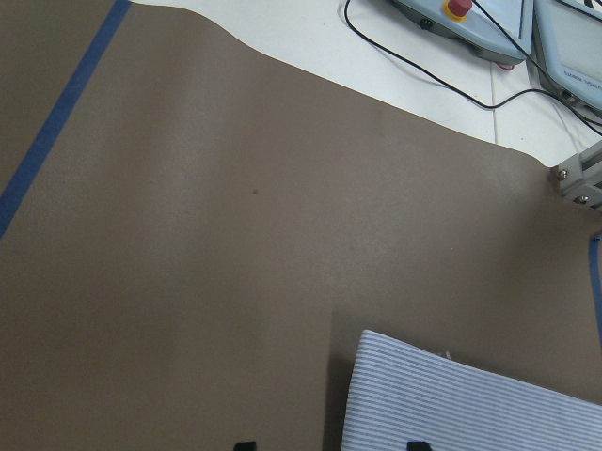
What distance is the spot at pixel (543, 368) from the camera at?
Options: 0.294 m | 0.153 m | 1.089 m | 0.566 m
0.294 m
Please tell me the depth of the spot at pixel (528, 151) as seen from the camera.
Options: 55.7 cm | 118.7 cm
55.7 cm
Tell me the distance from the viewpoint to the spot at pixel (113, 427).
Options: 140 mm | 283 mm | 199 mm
199 mm
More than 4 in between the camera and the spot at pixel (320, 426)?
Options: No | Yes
Yes
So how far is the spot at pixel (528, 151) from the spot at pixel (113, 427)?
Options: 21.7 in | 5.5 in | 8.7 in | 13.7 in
21.7 in
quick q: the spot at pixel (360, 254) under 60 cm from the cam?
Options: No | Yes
Yes
